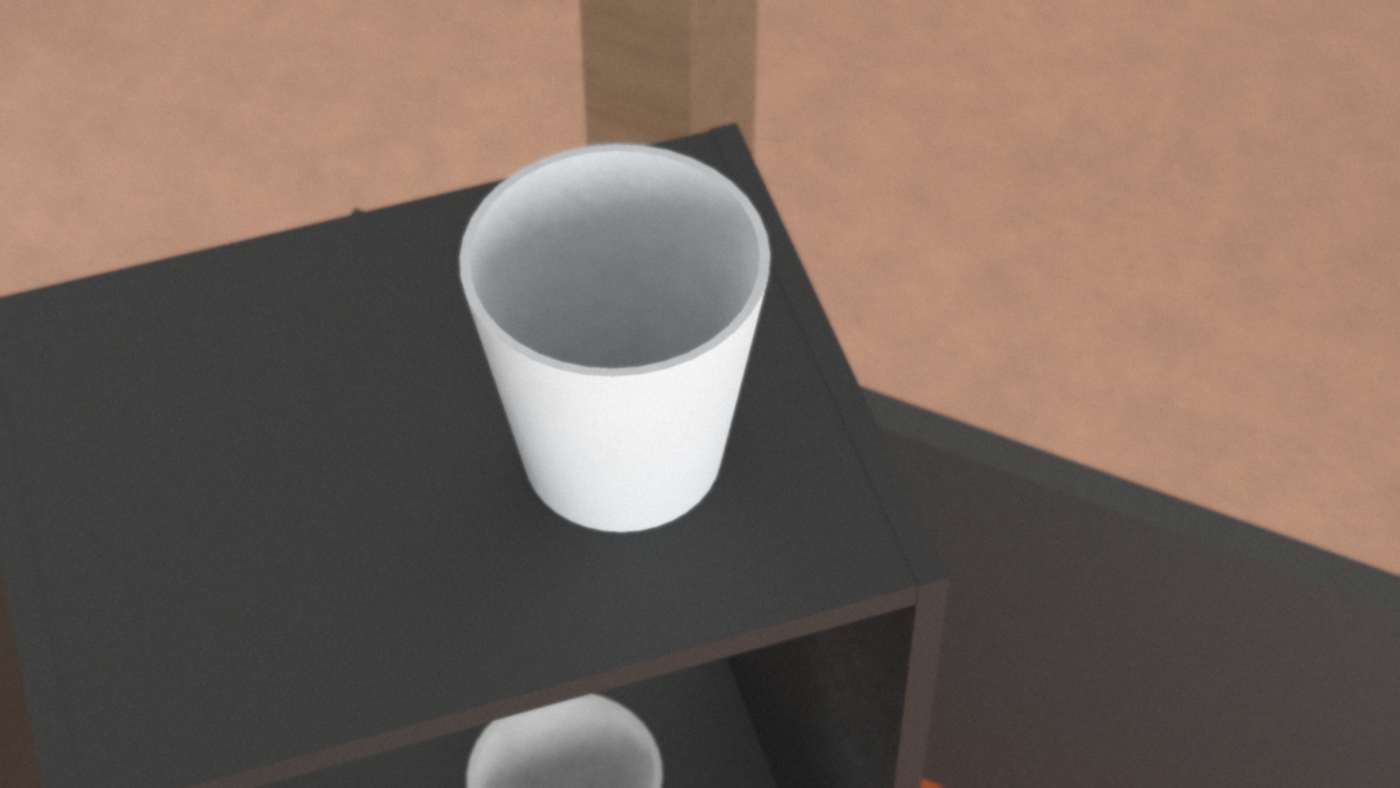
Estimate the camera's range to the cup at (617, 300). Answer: 81 cm
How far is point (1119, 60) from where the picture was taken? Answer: 287 cm
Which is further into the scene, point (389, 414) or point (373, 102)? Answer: point (373, 102)
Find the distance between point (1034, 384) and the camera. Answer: 258 cm
